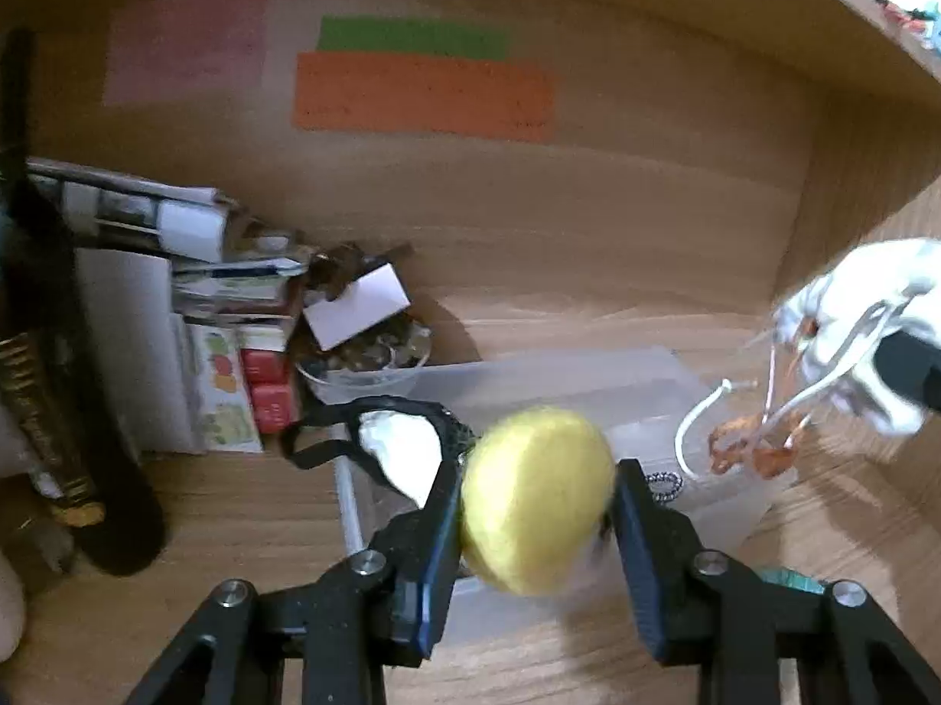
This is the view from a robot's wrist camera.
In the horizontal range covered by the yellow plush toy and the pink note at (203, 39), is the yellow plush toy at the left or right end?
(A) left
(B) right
B
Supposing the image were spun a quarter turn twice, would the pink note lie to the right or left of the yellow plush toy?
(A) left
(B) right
B
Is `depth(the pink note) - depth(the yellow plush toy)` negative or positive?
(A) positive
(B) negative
A
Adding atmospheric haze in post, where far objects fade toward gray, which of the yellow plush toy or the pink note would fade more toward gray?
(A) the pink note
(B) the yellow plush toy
A
